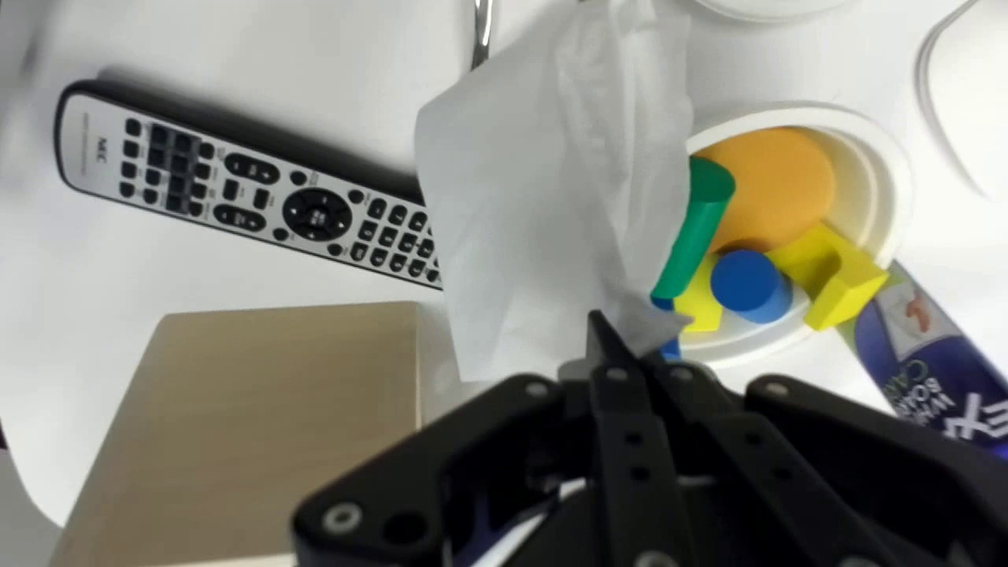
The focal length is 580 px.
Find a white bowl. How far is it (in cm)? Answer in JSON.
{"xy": [869, 213], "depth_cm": 27.2}
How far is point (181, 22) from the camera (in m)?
0.216
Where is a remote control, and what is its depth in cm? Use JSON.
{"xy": [162, 156], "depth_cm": 23.0}
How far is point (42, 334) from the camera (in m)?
0.317
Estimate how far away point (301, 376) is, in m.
0.279
